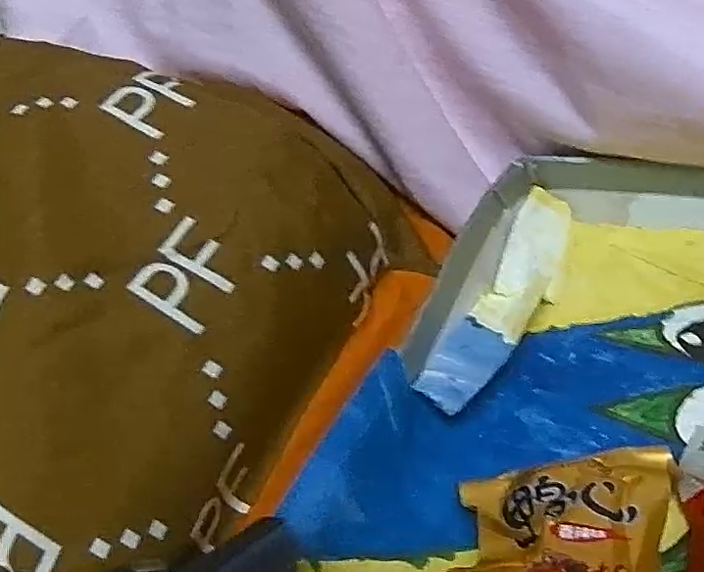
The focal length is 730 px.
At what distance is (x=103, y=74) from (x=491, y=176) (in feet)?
0.56

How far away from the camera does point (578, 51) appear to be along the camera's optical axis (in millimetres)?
275

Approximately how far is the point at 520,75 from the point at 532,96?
0.034ft

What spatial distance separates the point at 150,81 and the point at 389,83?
0.10 m

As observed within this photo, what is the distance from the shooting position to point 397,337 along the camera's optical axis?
0.26 meters

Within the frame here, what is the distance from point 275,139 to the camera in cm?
25.4

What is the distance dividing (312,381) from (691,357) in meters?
0.13

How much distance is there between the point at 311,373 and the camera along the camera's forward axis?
24.2cm

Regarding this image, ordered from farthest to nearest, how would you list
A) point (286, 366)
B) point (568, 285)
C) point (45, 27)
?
point (45, 27) → point (568, 285) → point (286, 366)

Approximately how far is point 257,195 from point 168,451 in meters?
0.09

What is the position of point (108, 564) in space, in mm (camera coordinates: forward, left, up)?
(177, 67, -71)

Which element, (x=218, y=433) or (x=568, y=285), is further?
(x=568, y=285)

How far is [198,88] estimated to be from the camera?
258mm

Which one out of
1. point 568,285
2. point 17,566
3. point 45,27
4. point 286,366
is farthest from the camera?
point 45,27

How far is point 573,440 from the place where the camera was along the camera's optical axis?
8.64 inches

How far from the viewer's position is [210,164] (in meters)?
0.24

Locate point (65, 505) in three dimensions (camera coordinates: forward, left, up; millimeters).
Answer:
(178, 78, -55)

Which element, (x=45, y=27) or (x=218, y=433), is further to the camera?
(x=45, y=27)

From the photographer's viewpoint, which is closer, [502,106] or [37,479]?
[37,479]

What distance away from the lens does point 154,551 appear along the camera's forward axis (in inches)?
7.39

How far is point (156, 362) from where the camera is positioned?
0.676 ft

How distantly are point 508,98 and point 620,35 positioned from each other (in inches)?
2.18

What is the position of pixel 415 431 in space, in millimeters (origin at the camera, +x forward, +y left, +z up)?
(214, -18, -43)
